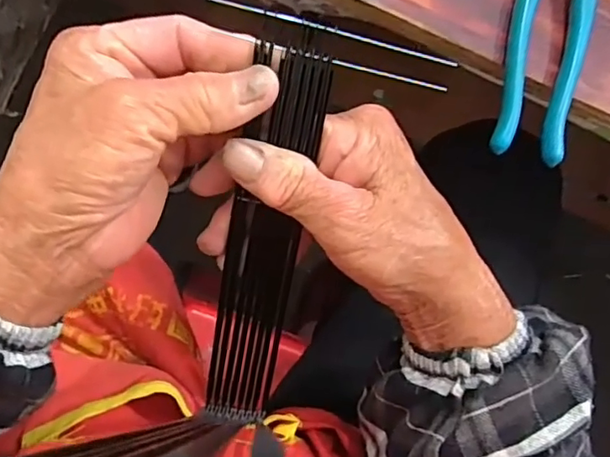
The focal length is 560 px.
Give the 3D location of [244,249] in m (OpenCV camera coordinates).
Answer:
(-0.030, 0.010, 0.272)

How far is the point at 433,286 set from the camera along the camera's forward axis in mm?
237

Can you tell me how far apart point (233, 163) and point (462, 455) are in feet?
0.517

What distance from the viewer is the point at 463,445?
236mm

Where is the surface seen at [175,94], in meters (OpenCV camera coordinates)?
(-0.047, -0.049, 0.205)

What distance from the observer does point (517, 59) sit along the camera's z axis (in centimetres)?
29.9

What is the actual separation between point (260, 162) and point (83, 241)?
7.6cm

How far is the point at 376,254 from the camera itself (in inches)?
8.94

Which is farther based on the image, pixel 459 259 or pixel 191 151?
pixel 191 151

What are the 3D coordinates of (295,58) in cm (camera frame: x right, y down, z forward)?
(-0.4, -6.7, 22.3)

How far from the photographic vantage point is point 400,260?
0.752 ft

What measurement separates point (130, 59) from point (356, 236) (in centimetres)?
11.2

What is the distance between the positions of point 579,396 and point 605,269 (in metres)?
1.052

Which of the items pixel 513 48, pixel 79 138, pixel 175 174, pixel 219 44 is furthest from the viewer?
pixel 513 48

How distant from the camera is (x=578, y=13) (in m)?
0.305

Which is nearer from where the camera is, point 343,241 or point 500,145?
point 343,241

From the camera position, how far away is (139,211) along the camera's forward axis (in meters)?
0.227

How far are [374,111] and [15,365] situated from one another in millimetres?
177

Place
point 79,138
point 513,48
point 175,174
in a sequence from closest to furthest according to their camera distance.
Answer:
point 79,138, point 175,174, point 513,48

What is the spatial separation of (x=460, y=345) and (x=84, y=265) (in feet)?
0.538

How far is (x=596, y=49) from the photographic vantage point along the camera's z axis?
319 millimetres

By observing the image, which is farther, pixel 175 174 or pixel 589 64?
pixel 589 64

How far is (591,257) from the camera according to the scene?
120.4 centimetres
